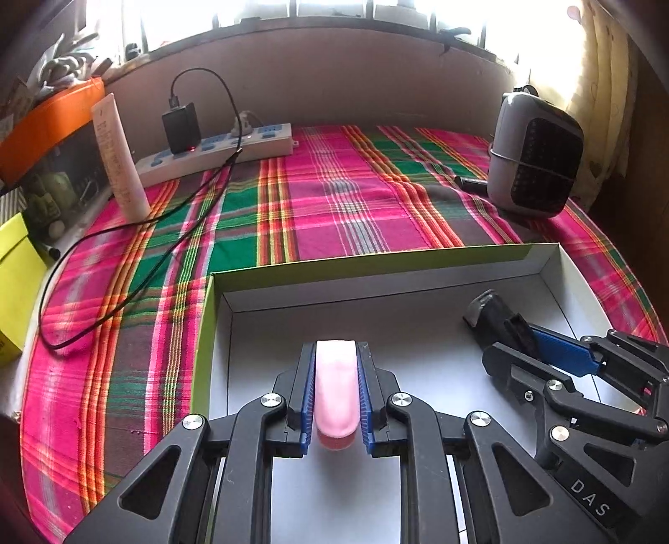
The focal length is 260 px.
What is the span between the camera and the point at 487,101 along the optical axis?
1.333 feet

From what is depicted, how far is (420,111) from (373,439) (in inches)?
22.05

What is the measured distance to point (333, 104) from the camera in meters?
0.391

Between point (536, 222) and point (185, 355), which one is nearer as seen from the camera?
point (185, 355)

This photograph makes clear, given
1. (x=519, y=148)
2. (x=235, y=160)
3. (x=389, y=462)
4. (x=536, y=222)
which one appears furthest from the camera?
(x=235, y=160)

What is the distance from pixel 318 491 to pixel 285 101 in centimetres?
51.0

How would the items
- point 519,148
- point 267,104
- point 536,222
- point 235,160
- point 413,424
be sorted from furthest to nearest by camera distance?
point 267,104 > point 235,160 > point 536,222 > point 519,148 > point 413,424

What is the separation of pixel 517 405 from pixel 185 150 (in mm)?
435

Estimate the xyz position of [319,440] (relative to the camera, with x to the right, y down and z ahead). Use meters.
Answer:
(-0.006, 0.066, 0.095)

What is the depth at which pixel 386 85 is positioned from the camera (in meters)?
0.375

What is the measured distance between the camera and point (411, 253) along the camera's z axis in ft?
0.430

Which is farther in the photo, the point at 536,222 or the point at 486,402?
the point at 536,222

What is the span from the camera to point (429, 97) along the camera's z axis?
0.400 meters

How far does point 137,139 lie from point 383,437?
0.563 m

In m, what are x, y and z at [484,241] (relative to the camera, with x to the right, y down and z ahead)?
(0.129, -0.037, 0.193)

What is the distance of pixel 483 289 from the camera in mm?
156

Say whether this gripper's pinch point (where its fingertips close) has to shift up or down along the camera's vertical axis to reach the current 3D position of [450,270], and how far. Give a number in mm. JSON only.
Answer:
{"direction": "up", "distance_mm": 43}

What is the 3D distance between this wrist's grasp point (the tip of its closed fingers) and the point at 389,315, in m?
0.038

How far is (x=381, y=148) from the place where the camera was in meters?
0.315

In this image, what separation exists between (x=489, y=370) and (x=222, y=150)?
347 mm

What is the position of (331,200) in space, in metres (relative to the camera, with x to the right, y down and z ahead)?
(-0.002, -0.075, 0.222)

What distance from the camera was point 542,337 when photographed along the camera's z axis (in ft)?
0.356

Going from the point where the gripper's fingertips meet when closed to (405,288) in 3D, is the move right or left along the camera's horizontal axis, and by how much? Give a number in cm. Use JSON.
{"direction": "right", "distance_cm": 4.3}

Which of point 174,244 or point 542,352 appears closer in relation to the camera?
point 542,352

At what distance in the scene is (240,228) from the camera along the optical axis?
0.198m

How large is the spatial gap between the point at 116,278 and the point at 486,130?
72.4 cm

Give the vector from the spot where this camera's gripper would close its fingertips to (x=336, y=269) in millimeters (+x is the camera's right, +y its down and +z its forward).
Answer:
(1, -42, 0)
